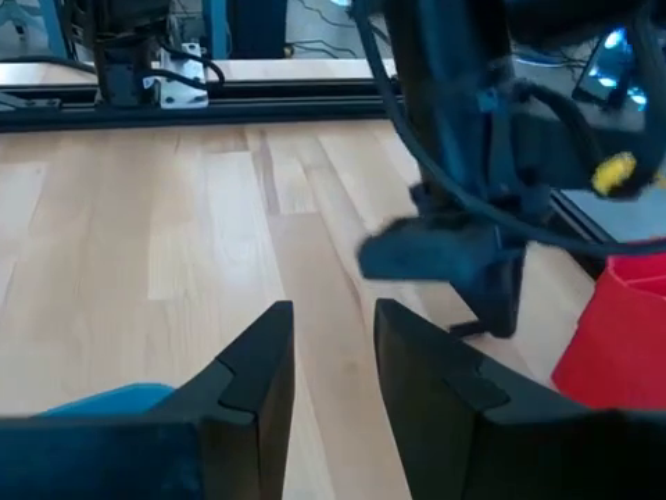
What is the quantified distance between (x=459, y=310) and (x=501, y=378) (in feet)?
0.889

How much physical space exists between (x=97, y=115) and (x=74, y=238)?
0.181 m

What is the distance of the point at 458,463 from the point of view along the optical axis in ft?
0.221

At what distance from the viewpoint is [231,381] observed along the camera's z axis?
6.4cm

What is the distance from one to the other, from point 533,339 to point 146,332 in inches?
10.20

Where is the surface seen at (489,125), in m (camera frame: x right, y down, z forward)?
(0.074, -0.059, 0.222)

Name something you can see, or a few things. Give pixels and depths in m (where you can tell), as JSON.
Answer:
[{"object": "rounded grey-blue tray", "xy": [121, 404]}, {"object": "red bin", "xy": [655, 340], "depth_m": 0.216}]

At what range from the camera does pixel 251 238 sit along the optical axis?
14.27 inches

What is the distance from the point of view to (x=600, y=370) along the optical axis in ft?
0.822

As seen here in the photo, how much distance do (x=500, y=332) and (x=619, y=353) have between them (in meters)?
0.061

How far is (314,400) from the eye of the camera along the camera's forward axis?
0.861 ft

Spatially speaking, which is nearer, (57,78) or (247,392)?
(247,392)

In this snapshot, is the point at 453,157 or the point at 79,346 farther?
the point at 79,346

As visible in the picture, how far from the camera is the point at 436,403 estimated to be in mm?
74

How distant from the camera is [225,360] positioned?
0.235 feet

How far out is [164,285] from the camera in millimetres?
312

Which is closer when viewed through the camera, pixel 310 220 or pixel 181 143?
pixel 310 220

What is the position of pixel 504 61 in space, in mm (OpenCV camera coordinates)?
(79, -87, 216)
